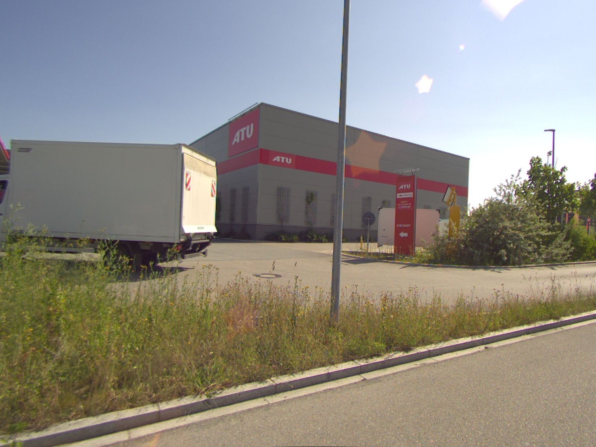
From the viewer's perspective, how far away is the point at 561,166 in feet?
60.7

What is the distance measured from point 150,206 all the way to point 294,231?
18.0 meters

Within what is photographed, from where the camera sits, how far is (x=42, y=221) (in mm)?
9595

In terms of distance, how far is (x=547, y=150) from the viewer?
18.5 metres

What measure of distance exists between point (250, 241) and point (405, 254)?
10.1 meters

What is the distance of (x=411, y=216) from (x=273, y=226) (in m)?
12.4

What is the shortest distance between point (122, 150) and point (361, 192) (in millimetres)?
23612

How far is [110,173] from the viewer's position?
939 centimetres

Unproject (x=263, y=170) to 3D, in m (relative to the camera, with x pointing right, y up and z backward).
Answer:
(-2.35, 3.59, -25.93)

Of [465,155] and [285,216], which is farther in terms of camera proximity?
[465,155]

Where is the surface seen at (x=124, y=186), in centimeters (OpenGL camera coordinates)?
(-424, 86, -932)

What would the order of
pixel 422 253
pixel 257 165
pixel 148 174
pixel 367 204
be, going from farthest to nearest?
pixel 367 204
pixel 257 165
pixel 422 253
pixel 148 174

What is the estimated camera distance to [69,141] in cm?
948

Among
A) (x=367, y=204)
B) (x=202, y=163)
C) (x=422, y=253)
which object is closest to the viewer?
(x=202, y=163)

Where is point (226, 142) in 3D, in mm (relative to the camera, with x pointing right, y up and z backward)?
(-5850, 6351, -30630)

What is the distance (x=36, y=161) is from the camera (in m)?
9.61

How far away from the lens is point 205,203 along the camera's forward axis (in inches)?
413

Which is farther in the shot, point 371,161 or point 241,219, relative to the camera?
point 371,161

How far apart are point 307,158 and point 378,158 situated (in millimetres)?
7533

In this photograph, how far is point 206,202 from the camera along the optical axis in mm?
10513

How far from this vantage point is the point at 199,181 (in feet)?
32.6

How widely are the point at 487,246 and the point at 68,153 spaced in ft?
47.3

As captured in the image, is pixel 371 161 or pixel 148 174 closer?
pixel 148 174
